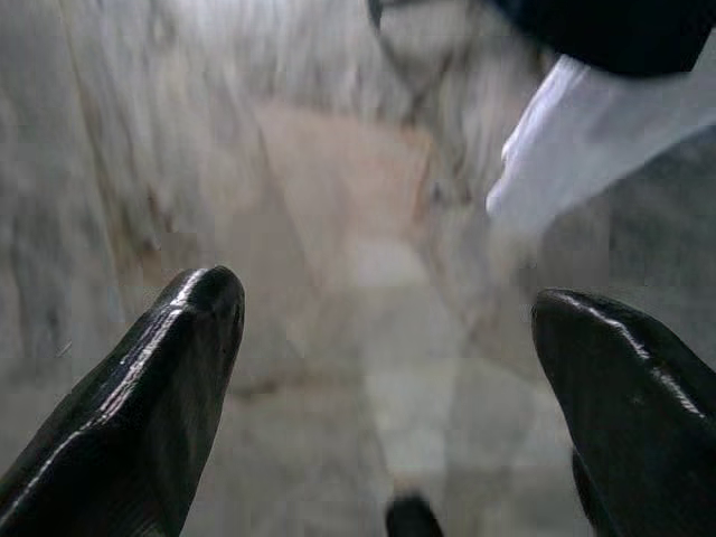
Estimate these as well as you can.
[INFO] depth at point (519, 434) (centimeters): 63.0
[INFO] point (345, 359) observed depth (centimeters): 67.8
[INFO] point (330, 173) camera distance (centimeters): 77.3
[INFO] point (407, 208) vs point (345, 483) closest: point (345, 483)
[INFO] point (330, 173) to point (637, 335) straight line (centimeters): 72.9
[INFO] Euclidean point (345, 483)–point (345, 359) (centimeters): 17.3
